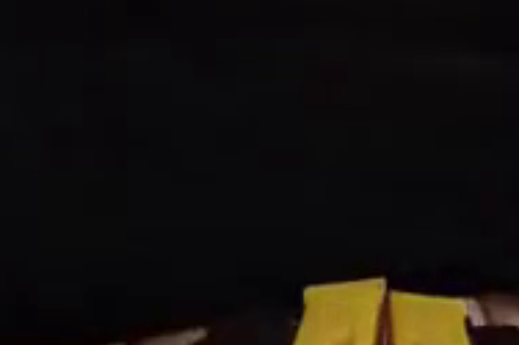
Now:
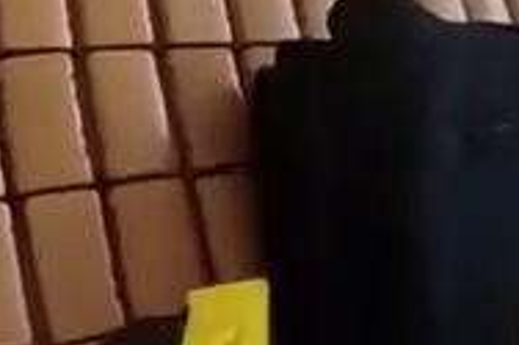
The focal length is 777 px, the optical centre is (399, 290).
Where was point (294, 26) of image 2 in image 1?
out of view
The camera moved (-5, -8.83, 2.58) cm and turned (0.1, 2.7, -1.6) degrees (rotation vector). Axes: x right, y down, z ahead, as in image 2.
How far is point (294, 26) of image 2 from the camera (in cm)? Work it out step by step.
In image 1: out of view, so can't triangulate
Estimated depth ~ 28.1 cm
